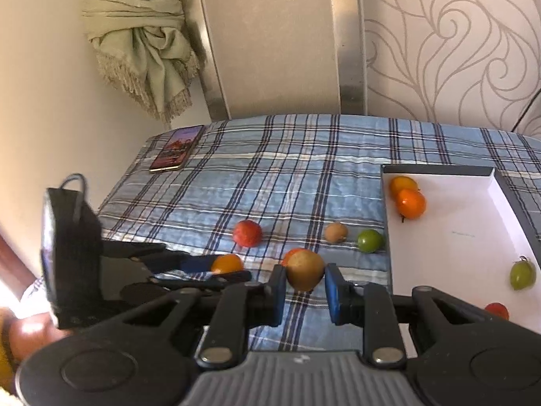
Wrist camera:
Question: If a divider were set up midway between the small brown fruit seen at [306, 267] and the green fruit seen at [522, 273], which compartment would the green fruit seen at [522, 273] end up in, from the camera's view: right or left?
Answer: Right

Question: Pulled directly away from the camera, would the green fruit seen at [522, 273] lead the way ahead of the small brown fruit seen at [306, 267]?
Answer: Yes

Question: Suppose the green fruit seen at [522, 273] gets nudged to the left in the picture; would it end up more centred?
Answer: Yes

